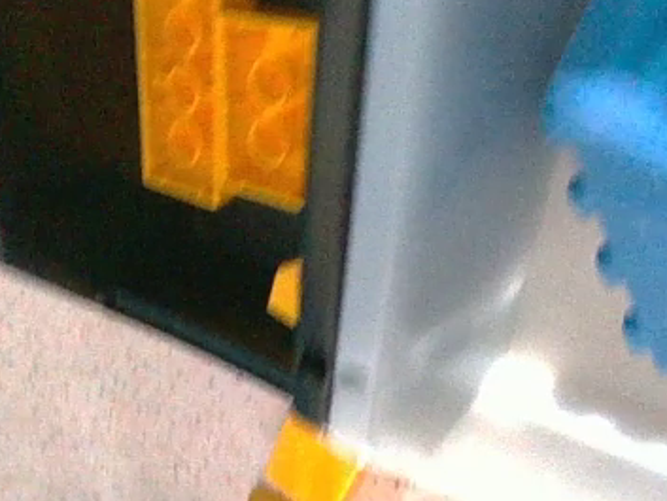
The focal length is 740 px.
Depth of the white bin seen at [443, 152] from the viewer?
Estimated at 13.1 cm.
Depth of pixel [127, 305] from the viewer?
Estimated at 23.7 cm.
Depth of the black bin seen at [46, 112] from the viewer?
Estimated at 20.6 cm.
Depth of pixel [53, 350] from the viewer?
Estimated at 36.1 cm.
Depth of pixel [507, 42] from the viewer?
Estimated at 13.7 cm.
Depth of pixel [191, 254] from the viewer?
Estimated at 25.7 cm.
